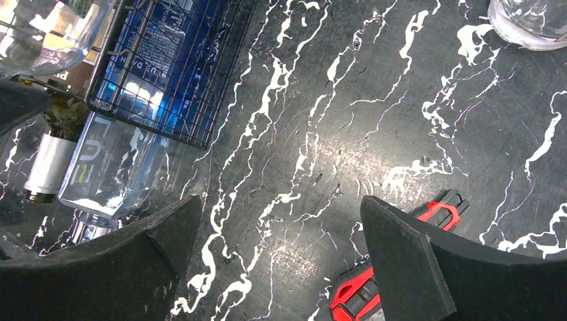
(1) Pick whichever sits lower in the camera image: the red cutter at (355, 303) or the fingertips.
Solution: In the camera image, the red cutter at (355, 303) appears lower than the fingertips.
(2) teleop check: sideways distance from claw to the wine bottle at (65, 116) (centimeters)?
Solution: Probably 21.6 centimeters left.
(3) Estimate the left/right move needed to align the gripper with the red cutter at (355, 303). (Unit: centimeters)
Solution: It comes to 6.4 centimeters right.
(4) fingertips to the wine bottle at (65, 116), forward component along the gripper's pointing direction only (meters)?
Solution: Roughly 0.144 meters.
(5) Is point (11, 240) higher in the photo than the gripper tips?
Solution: No.
